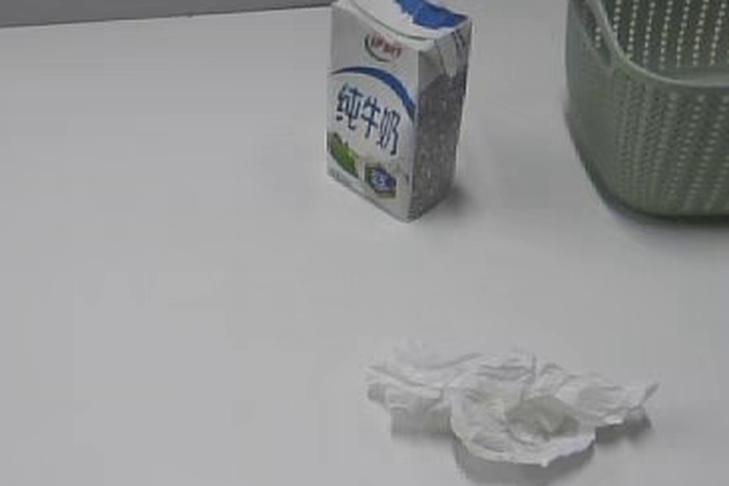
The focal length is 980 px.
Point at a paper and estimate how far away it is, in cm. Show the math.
Pixel: (518, 409)
Endpoints: (502, 462), (516, 353)
Apparent size = √((516 − 502)² + (462 − 353)²) = 110 px
Real size ≈ 5.0 cm
Distance from the camera = focal length × real size ÷ apparent size = 980 × 5.0 ÷ 110 = 44.5 cm
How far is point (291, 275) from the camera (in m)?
0.507
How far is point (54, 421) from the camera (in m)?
0.445
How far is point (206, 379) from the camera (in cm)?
46.1
